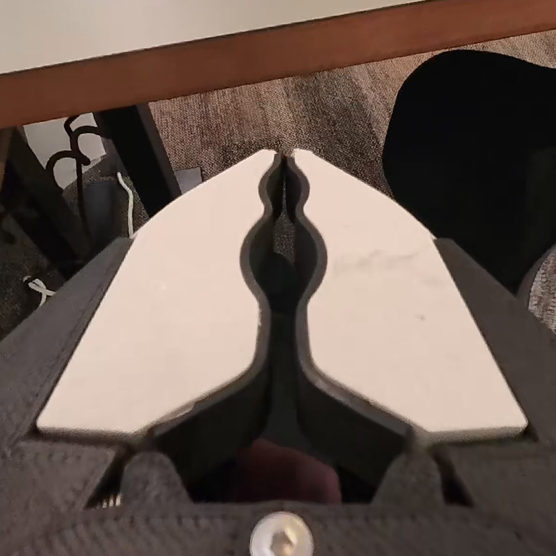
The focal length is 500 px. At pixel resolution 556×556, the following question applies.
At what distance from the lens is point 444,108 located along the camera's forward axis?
428mm

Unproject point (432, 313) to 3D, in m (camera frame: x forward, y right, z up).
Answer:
(0.081, 0.024, -0.004)

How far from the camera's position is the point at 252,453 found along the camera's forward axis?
12.08 inches

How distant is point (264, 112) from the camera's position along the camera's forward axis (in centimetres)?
131.1

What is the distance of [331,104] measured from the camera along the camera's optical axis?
1303mm

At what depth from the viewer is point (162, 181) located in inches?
30.47

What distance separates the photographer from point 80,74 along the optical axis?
23.4cm

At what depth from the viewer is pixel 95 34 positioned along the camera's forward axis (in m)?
0.236

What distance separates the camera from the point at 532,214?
357 mm

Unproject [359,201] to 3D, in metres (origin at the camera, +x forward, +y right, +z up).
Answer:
(0.103, 0.017, 0.017)

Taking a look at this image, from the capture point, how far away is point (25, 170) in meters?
0.729

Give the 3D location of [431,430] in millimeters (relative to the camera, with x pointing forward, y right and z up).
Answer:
(67, 19, -18)
